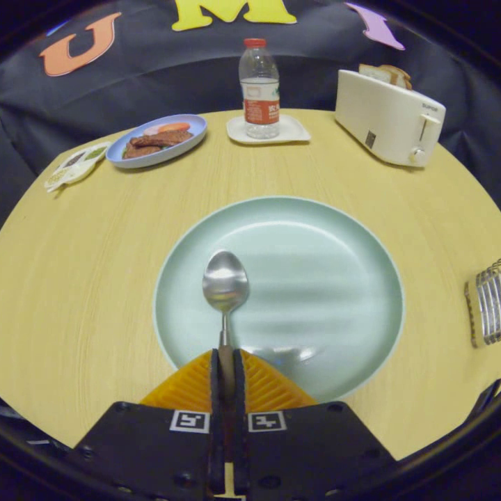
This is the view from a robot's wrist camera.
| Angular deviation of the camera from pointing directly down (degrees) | 32 |
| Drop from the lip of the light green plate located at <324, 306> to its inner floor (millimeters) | 22 |
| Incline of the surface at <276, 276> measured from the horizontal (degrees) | 2 |
